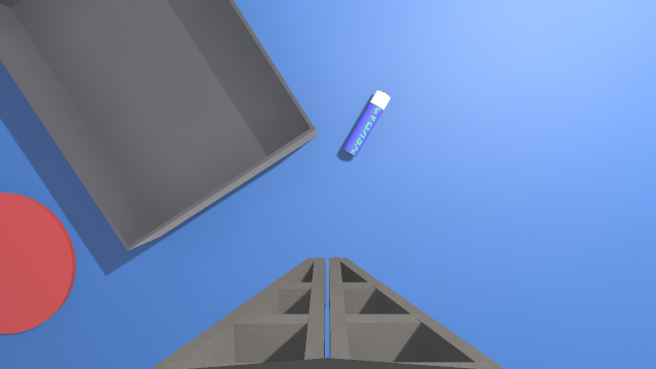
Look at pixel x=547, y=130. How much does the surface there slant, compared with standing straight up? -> Approximately 90 degrees.
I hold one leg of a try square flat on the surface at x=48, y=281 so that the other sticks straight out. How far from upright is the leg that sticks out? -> Approximately 0 degrees.
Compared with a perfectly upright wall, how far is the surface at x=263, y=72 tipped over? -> Approximately 90 degrees.
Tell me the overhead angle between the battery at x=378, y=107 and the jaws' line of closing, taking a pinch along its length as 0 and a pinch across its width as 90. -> Approximately 60 degrees.
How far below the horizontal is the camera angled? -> Approximately 87 degrees.
